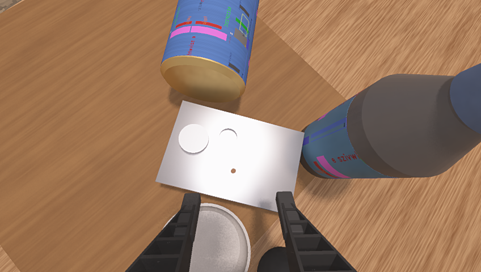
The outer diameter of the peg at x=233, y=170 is 4 mm.
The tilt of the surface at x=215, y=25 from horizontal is 8 deg.
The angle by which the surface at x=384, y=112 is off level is 58 deg.
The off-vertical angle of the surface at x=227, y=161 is 90 deg.
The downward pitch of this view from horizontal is 76 deg.
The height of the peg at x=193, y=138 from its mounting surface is 7 mm.
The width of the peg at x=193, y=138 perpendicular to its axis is 25 mm.
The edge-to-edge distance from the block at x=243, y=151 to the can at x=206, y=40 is 10 mm.
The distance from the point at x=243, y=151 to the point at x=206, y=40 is 94 mm.
